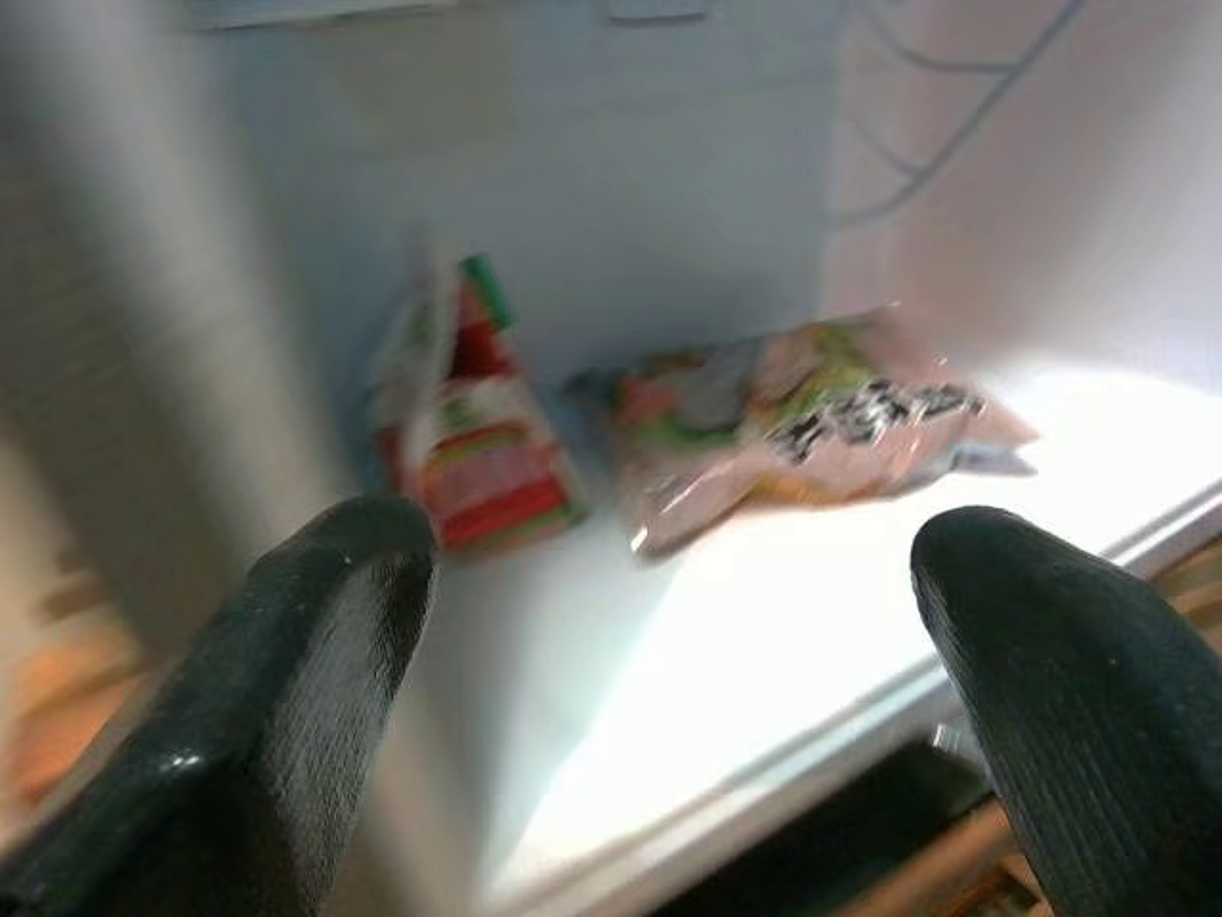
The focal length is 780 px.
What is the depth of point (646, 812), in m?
0.220
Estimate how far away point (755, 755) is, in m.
0.232
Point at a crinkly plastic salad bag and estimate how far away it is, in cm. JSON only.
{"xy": [825, 411], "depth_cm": 31.1}
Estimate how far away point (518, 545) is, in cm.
30.4
